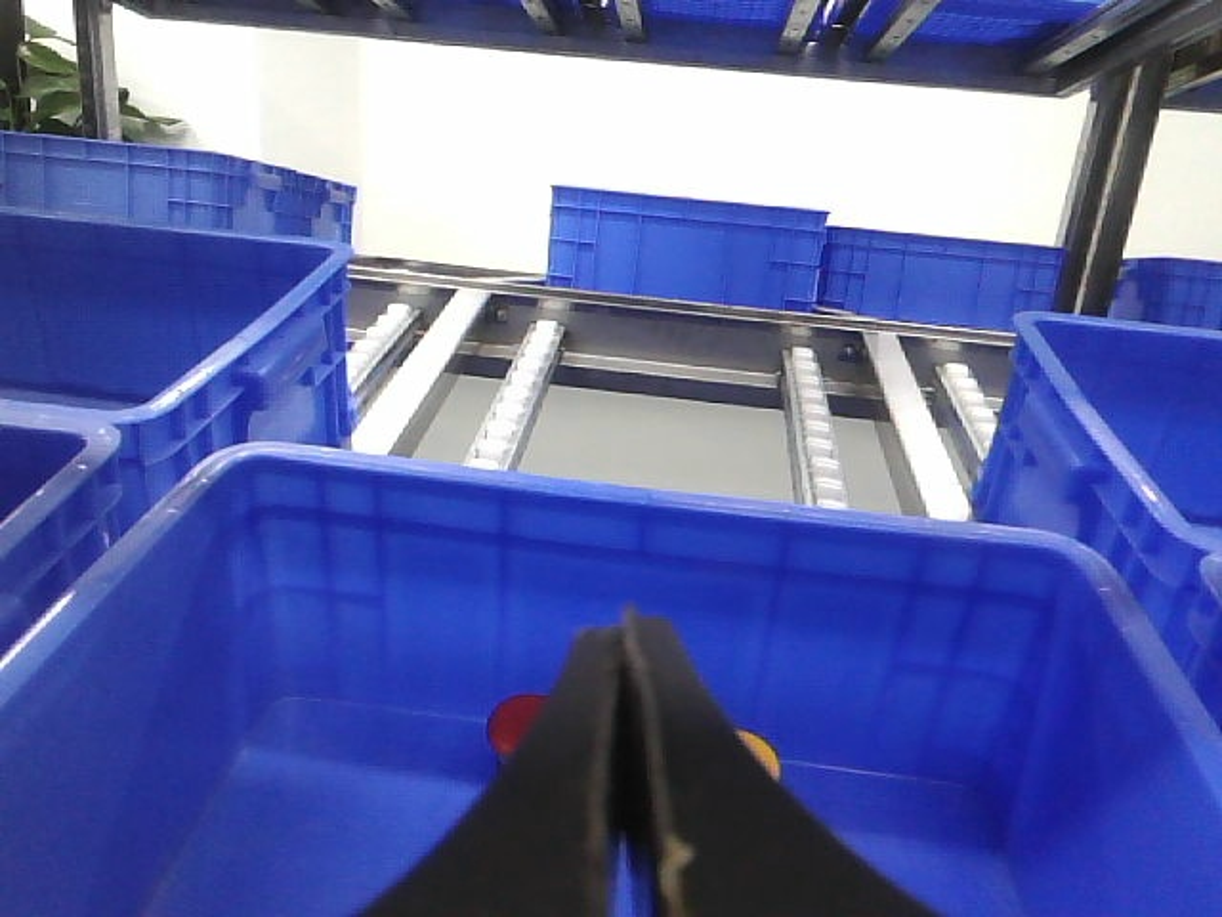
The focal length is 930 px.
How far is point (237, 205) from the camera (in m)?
1.50
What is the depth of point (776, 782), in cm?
8.0
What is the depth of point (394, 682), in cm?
51.4
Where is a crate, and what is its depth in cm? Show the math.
Pixel: (617, 243)
Endpoints: (551, 236), (817, 262)
Size in pixels = √((817 - 551)² + (262 - 236)²) = 267 px
Real size ≈ 39.0 cm
Distance from the camera = focal length × real size / size in pixels = 930 × 39.0 / 267 = 135.8 cm
